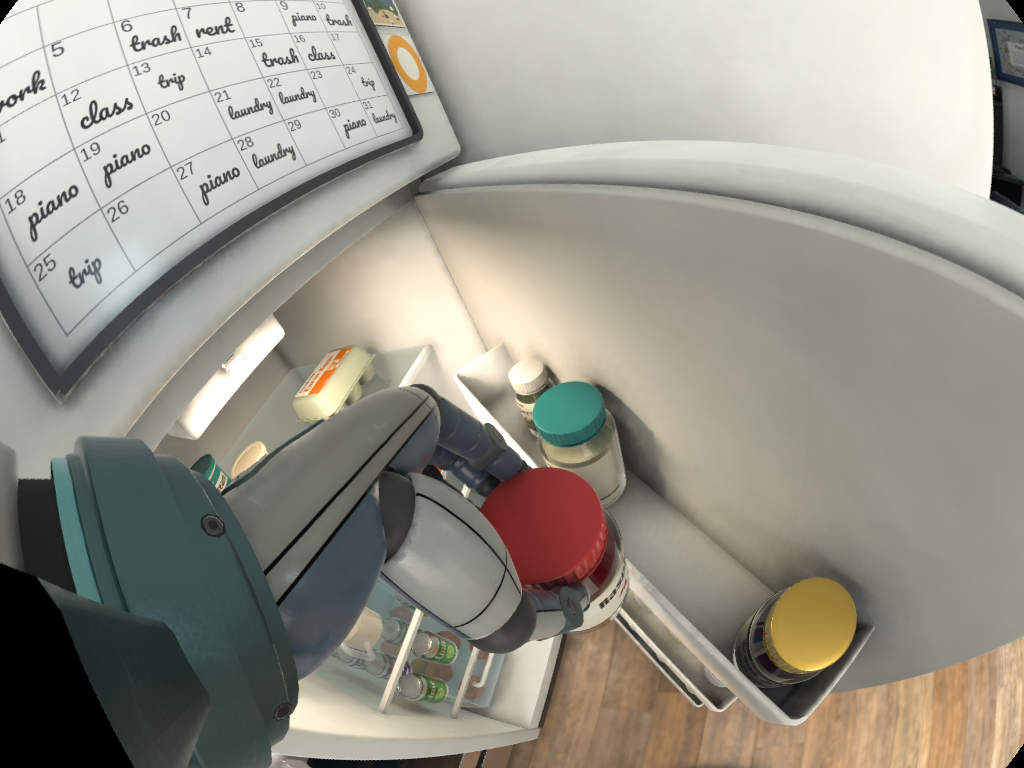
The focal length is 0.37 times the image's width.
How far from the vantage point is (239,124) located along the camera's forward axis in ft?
0.528

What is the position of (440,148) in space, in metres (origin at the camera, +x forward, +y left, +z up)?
(0.392, 0.087, 0.287)

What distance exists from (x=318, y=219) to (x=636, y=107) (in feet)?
1.290

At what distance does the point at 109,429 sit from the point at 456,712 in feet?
2.800

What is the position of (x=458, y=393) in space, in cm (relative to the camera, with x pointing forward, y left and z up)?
(75.2, 10.7, -1.9)

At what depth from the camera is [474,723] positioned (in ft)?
1.966

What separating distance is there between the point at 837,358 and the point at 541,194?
187 mm

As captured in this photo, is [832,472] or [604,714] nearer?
[832,472]

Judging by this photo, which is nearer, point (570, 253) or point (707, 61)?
point (570, 253)

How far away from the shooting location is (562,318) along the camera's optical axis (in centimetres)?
30.3

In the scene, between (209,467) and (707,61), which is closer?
(707,61)

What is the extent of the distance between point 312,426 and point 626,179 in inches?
6.91

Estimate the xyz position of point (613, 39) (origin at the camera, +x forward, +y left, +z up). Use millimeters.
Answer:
(306, -122, 413)

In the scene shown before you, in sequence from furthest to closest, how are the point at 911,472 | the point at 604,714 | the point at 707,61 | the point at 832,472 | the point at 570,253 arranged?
the point at 604,714, the point at 707,61, the point at 570,253, the point at 832,472, the point at 911,472

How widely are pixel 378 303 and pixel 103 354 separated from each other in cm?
54.9

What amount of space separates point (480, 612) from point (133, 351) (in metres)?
0.203

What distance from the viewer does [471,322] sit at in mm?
613

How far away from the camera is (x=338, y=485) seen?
66 millimetres

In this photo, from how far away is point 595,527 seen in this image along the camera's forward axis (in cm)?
13.9

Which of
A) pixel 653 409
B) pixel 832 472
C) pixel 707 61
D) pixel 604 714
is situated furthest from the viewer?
pixel 604 714

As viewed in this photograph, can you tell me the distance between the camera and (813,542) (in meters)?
0.159

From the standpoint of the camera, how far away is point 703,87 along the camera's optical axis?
0.317 metres

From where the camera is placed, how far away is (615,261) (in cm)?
19.7
